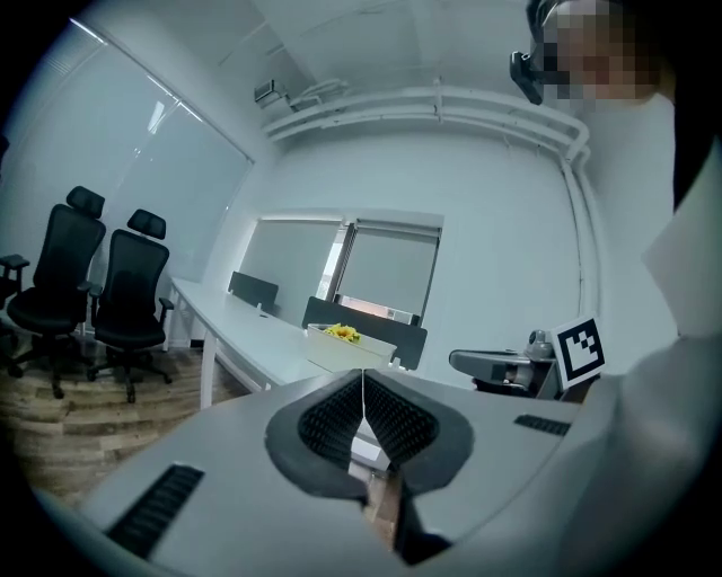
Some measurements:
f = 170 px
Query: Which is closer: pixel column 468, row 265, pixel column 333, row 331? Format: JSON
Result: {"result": "pixel column 333, row 331"}
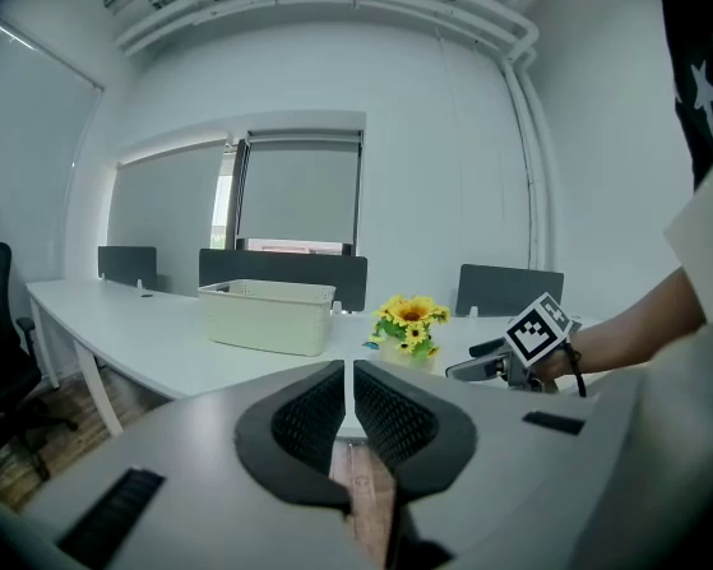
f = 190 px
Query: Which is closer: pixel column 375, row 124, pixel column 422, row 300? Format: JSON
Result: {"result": "pixel column 422, row 300"}
